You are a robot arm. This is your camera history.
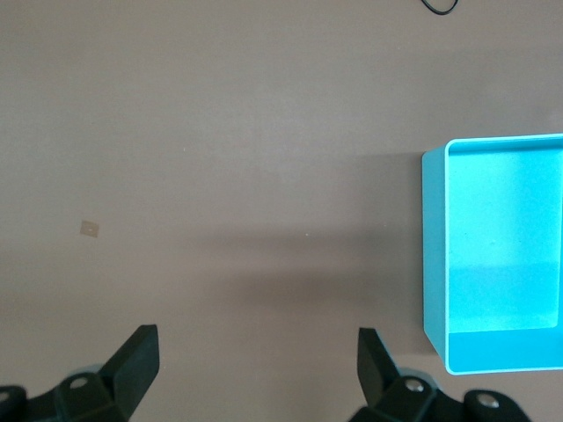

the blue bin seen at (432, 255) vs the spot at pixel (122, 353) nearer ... the spot at pixel (122, 353)
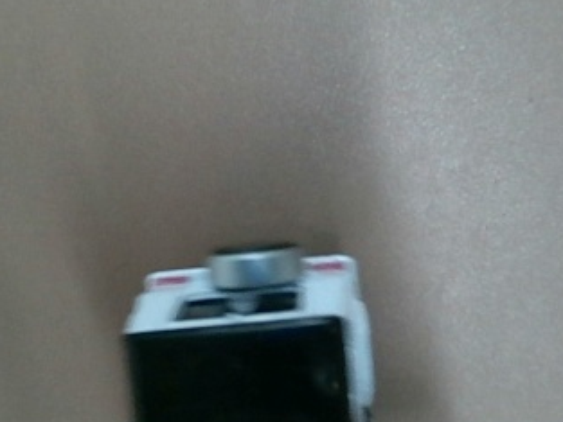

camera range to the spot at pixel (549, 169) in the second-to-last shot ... 529 millimeters
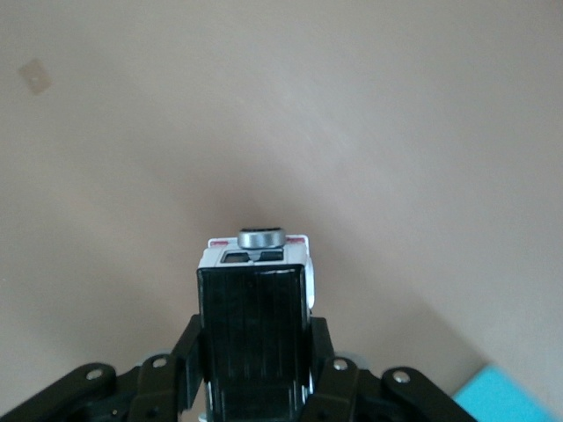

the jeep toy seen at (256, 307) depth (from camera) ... 133 millimeters
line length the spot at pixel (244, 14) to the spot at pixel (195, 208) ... 190 millimeters
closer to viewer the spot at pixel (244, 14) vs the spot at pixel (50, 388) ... the spot at pixel (50, 388)
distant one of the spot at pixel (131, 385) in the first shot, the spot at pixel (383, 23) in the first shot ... the spot at pixel (383, 23) in the first shot
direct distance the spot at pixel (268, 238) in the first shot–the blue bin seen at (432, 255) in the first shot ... 251 millimeters
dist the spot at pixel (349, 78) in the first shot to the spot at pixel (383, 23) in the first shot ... 97 millimeters
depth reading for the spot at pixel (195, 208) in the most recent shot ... 342 millimeters
